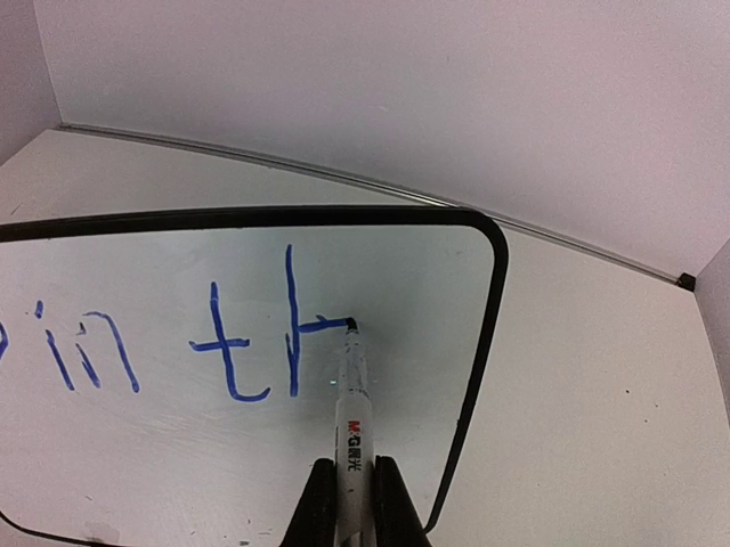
the point at (464, 33) camera distance: 35.3 cm.
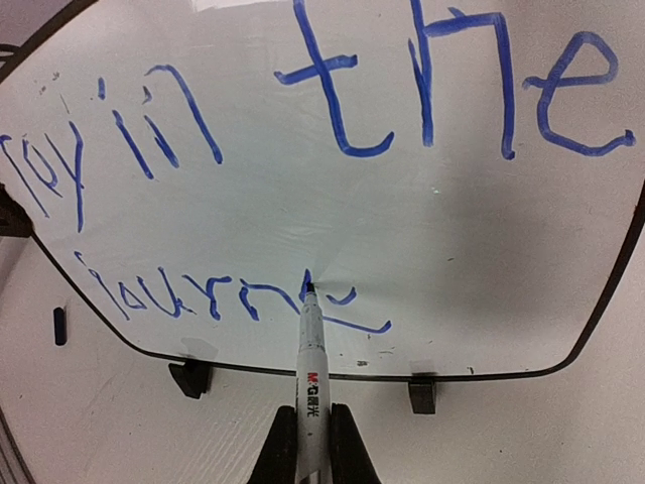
the point at (522, 317) camera distance: 13.2 cm.
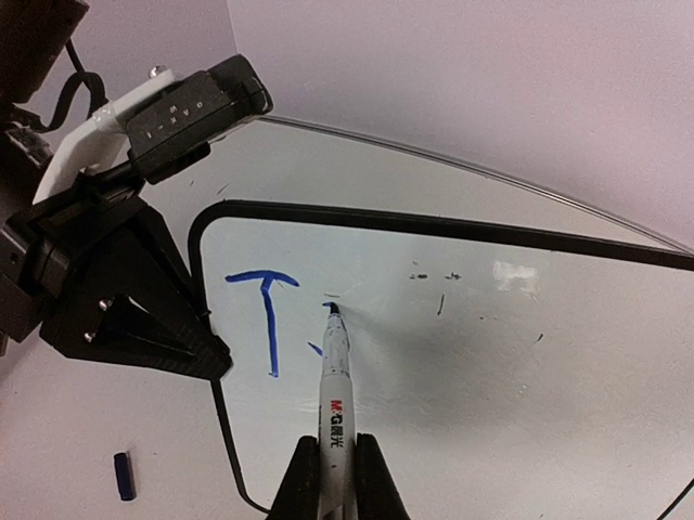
the point at (17, 340) camera distance: 10.1 cm.
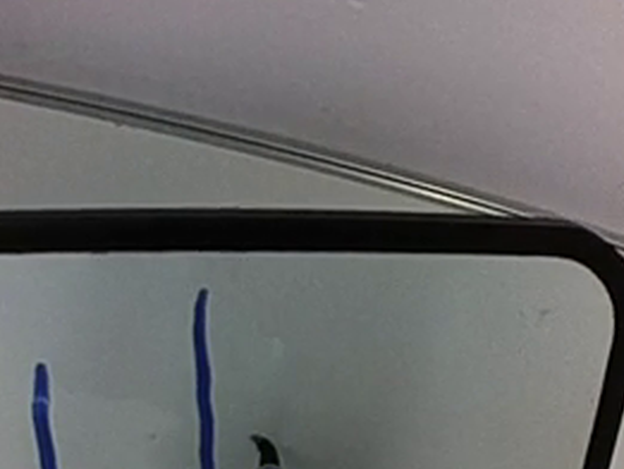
the point at (130, 125) camera distance: 51.8 cm.
